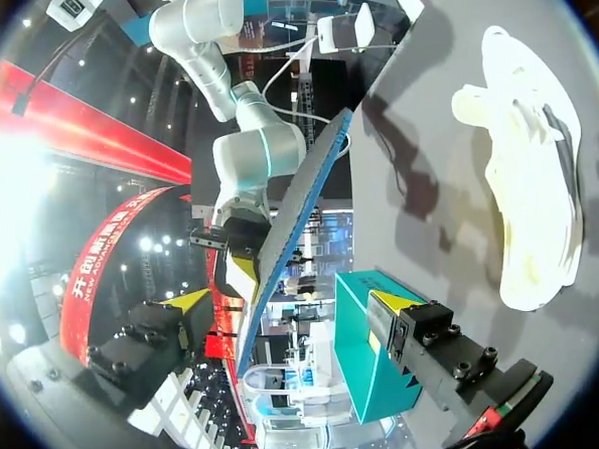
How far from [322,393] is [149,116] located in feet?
27.249

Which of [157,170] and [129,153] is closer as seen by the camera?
[129,153]

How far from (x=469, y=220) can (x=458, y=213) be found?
3.0 cm

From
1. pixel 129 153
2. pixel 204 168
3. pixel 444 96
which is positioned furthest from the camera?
pixel 129 153

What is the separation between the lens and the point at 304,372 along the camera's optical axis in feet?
14.470

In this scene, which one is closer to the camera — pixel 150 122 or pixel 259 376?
pixel 150 122

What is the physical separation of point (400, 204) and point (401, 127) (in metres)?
0.199

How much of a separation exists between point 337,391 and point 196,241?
5.402 metres

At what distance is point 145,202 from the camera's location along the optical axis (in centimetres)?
409.6

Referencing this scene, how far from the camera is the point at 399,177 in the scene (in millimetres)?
497

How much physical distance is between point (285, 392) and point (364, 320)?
544.6 cm

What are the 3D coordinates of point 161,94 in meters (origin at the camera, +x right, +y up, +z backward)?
(-3.916, 3.641, -4.231)

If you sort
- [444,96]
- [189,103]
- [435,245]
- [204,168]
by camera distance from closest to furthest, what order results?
[444,96], [435,245], [204,168], [189,103]

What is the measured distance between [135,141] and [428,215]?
4.863m

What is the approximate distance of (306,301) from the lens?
6.187 metres

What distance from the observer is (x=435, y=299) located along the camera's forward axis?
0.347m

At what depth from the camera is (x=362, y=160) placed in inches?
29.85

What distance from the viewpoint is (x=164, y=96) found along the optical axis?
4.358 m

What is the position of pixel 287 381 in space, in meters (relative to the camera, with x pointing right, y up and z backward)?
(-0.326, -4.208, -4.589)

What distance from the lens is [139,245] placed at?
4326 mm

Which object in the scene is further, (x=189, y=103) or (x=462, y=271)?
(x=189, y=103)

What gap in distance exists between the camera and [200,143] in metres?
2.288

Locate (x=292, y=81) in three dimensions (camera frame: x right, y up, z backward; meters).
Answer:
(-0.095, 1.874, -2.336)
